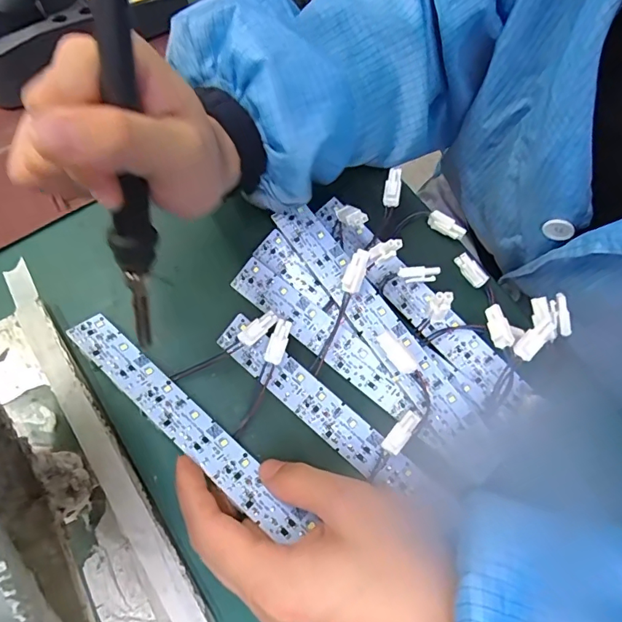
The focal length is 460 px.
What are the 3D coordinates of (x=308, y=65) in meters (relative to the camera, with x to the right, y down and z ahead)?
(-0.001, -0.129, 0.241)

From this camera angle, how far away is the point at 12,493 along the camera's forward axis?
0.749ft

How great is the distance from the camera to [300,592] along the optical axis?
0.615ft

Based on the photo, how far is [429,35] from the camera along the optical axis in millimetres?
311

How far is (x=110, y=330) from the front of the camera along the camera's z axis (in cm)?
29.0

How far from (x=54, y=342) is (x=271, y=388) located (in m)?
0.138

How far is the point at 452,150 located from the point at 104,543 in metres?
0.382

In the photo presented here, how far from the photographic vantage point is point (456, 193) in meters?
0.431

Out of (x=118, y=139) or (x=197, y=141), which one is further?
(x=197, y=141)

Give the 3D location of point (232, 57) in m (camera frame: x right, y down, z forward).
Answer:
(-0.040, -0.130, 0.235)

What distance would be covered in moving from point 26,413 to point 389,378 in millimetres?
218

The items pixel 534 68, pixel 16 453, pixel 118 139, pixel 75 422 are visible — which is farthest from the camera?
pixel 534 68

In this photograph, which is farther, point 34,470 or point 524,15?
point 524,15

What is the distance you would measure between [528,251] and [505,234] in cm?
3.5

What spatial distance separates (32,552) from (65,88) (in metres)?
0.204

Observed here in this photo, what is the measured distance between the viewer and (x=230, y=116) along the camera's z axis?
0.252 meters

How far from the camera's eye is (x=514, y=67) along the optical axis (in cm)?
31.6

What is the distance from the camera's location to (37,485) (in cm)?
23.6

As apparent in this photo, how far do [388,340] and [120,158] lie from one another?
172mm

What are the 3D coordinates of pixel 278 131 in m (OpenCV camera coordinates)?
(-0.017, -0.093, 0.236)

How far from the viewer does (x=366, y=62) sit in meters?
0.308

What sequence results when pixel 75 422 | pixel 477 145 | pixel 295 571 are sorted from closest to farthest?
pixel 295 571 < pixel 75 422 < pixel 477 145

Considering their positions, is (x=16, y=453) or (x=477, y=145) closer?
(x=16, y=453)
